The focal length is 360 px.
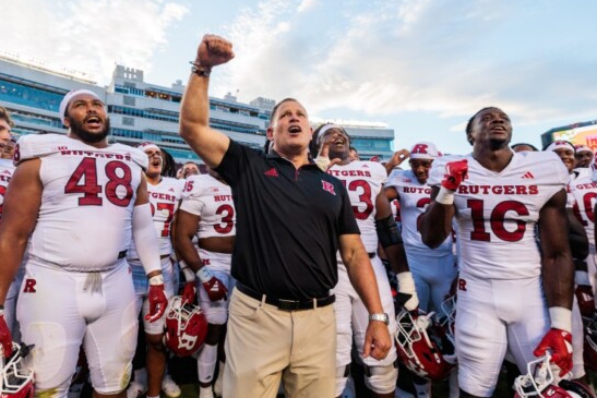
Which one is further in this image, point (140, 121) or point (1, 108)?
point (140, 121)

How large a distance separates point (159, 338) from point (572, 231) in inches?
169

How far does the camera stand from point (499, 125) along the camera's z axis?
305 centimetres

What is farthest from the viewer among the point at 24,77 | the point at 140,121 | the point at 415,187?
the point at 140,121

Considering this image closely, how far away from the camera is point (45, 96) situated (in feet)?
165

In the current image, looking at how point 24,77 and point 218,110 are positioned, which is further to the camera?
point 218,110

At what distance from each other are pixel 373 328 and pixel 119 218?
196 cm

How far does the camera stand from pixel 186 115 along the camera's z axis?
2.02 metres

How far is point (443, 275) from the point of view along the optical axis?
183 inches

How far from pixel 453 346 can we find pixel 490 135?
1.93m

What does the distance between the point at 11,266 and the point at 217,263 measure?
7.43 feet

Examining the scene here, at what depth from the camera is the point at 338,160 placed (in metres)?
4.18

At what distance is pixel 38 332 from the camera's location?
2282 mm

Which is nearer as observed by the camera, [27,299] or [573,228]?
[27,299]

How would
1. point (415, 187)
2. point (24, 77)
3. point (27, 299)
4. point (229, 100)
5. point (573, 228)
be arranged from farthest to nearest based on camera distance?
1. point (229, 100)
2. point (24, 77)
3. point (415, 187)
4. point (573, 228)
5. point (27, 299)

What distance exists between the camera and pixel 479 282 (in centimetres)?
298

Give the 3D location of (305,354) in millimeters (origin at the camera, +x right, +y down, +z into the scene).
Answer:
(28, 905, 2169)

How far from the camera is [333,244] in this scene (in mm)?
2393

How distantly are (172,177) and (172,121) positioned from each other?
57727 mm

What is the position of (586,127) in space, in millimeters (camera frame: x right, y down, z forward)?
(23448, -6027, 30640)

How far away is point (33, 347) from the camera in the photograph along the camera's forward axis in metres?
2.26

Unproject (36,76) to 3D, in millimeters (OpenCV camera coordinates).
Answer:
(-38312, -17870, 48599)

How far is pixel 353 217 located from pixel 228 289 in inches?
86.9
